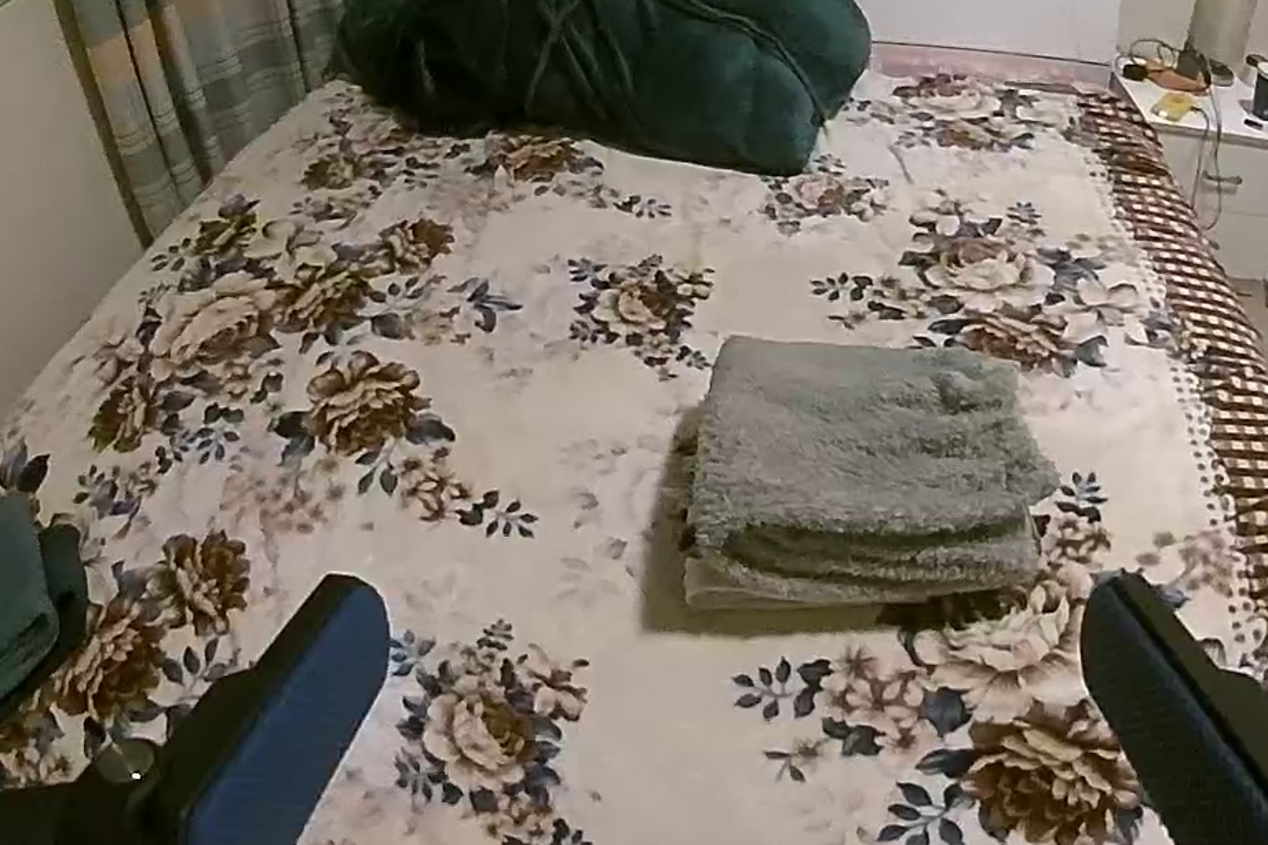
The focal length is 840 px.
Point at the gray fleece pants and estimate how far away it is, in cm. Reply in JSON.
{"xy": [861, 467], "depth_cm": 68.7}
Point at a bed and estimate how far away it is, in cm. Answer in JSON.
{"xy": [587, 842], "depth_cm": 57.3}
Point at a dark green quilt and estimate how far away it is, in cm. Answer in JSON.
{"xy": [607, 19], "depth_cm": 130.1}
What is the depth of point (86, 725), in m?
0.58
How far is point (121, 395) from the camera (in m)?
0.90
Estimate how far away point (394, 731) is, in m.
0.63
